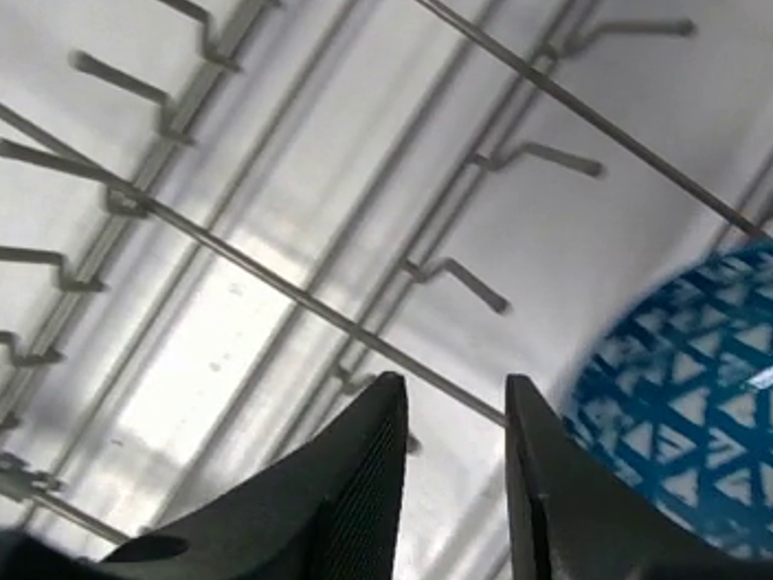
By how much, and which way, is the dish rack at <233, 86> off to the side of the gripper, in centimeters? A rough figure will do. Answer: Close to 9 centimeters to the left.
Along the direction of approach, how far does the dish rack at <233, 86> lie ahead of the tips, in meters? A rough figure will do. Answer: 0.18 meters from the fingertips.
